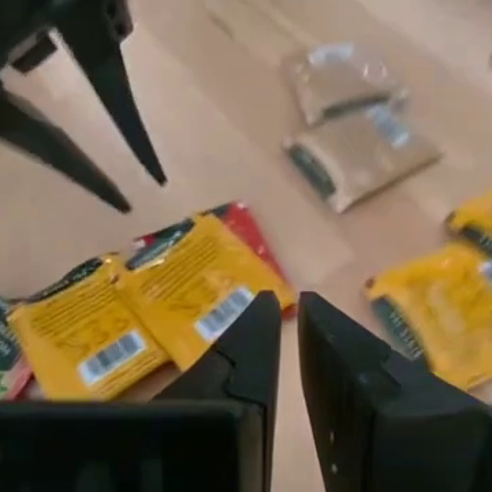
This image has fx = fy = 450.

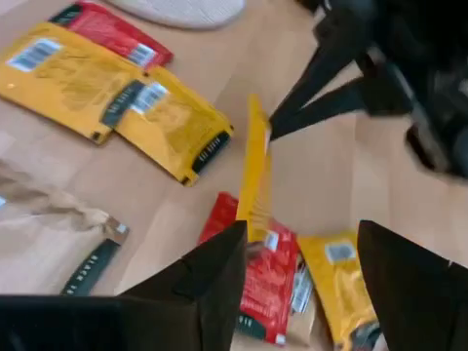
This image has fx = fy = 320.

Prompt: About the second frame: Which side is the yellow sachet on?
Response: left

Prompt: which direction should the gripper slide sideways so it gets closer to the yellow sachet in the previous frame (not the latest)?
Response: left

